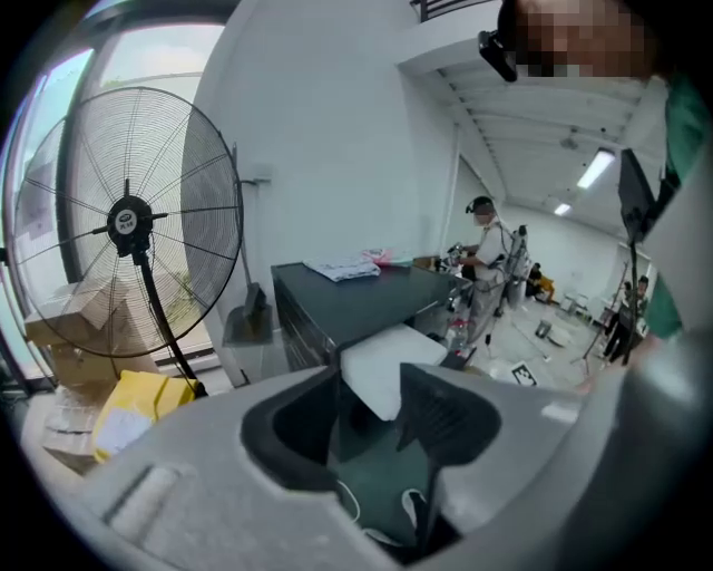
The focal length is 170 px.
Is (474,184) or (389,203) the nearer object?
(389,203)

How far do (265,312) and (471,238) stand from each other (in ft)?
11.865

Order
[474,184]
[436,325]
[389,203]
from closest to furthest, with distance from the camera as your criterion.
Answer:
[436,325] < [389,203] < [474,184]

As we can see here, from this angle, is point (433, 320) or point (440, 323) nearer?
point (433, 320)

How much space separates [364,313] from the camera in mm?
349

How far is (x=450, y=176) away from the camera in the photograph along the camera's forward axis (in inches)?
66.05

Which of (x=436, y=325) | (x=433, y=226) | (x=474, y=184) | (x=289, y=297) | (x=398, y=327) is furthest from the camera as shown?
(x=474, y=184)

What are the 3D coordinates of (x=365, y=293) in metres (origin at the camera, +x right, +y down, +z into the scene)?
(0.011, 0.035, 0.441)

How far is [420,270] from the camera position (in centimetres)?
68.9

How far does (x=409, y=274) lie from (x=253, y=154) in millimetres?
858

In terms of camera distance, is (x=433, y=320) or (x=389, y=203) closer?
(x=433, y=320)

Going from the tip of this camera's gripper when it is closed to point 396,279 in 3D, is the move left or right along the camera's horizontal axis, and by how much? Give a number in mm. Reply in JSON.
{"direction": "right", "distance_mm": 108}

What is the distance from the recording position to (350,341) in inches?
10.57

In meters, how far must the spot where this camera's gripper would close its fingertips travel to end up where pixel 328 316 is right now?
0.233

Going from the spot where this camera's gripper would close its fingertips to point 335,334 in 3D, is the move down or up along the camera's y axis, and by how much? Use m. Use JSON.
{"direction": "down", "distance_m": 0.039}

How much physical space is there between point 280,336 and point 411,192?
4.730 feet

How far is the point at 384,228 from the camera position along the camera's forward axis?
1260 mm

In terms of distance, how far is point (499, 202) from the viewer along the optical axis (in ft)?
12.351

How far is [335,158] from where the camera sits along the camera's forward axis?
0.820 meters

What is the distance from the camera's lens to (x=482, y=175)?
2.452 m

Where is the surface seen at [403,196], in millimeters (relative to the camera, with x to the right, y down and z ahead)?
(346, -690, 1277)

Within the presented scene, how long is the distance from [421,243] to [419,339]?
5.115 ft

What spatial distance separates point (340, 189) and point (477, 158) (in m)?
2.679

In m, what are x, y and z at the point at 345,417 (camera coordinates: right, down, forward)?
(-0.038, 0.331, 0.338)

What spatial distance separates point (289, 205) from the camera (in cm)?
76.5

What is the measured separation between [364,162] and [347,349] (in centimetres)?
109.9

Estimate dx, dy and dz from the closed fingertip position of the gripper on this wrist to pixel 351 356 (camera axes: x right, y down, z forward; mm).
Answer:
(-24, 66, 141)
